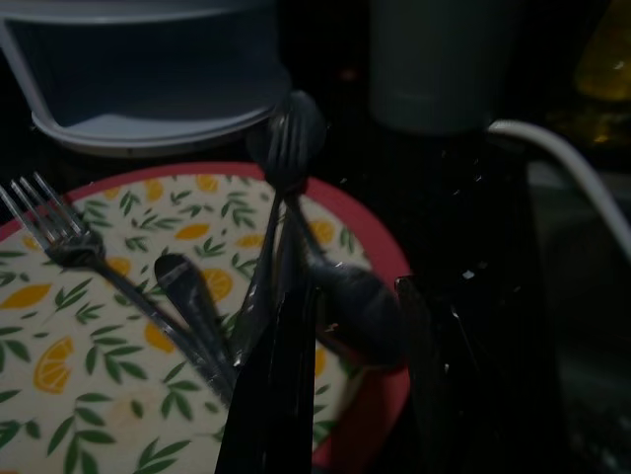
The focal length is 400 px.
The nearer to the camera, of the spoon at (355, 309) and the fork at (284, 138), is the spoon.
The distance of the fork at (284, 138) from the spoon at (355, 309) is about 146 mm.
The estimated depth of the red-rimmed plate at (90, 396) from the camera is 149 mm.
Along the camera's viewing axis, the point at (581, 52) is 310 mm out.
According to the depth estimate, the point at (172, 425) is 141 mm from the camera.
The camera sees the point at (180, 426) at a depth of 141 mm.
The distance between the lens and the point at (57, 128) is 308 mm.
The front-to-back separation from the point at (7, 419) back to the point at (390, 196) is 116 mm.
